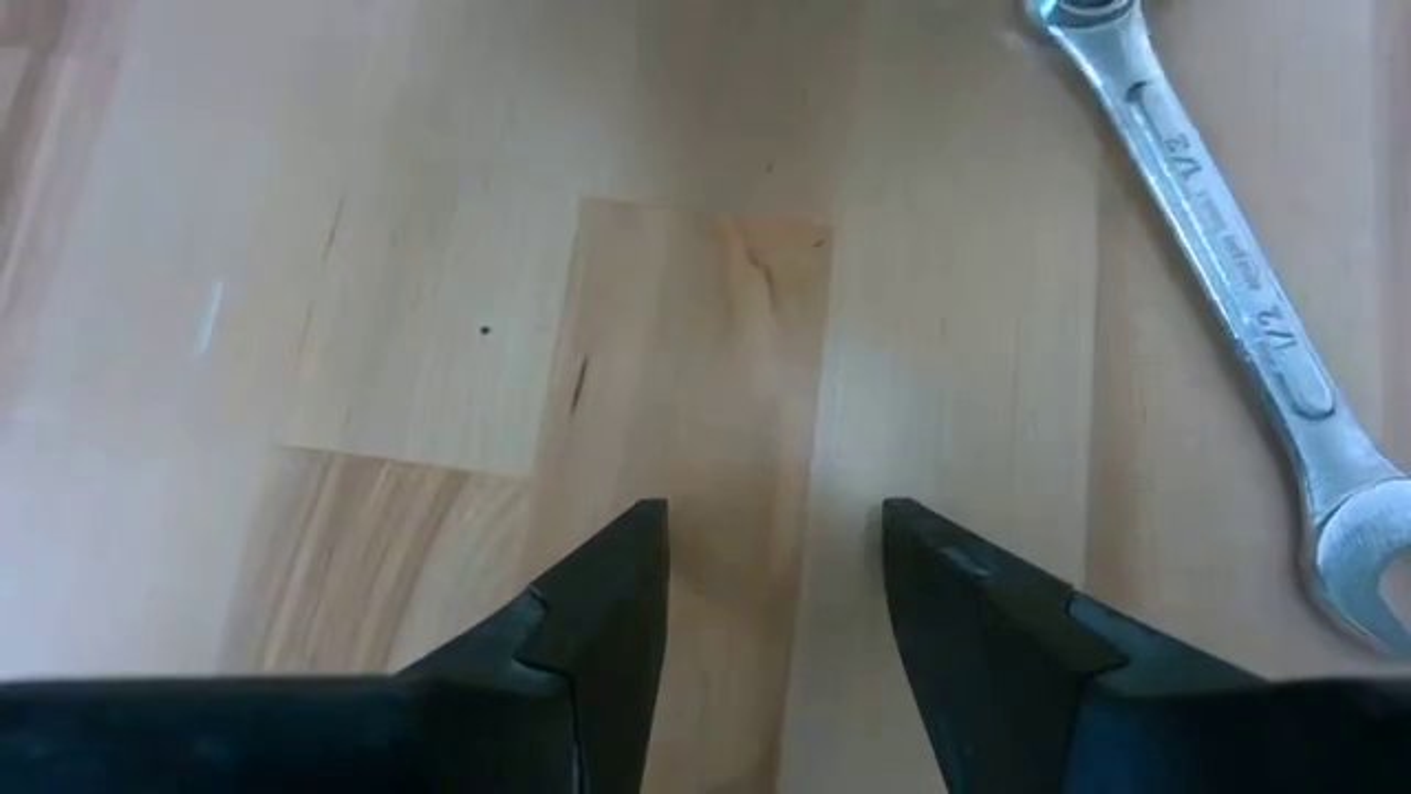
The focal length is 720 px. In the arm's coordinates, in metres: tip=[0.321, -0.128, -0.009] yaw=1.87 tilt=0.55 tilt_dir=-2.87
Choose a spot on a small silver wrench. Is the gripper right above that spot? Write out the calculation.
Small silver wrench: at (1354, 484)
Going straight down, the gripper lands at: (777, 528)
Gap right in the image ≈ 0.086 m
Gap up in the image ≈ 0.006 m
Image right, in the arm's axes = (cos(yaw), sin(yaw)) = (cos(1.87), sin(1.87)) = (-0.295, 0.956)
Image up, in the arm's axes = (-sin(yaw), cos(yaw)) = (-0.956, -0.295)
Move = gap right × image right + gap up × image up = 0.086 × (-0.295, 0.956) + 0.006 × (-0.956, -0.295) = (-0.031, 0.080) m
New position = tip + move = (0.321, -0.128) + (-0.031, 0.080) = (0.290, -0.048) m
Distance to move = √((-0.031)² + 0.080²) = 0.086 m
Lined up (within 0.02 m)? 0.086 ≥ 0.02, so no
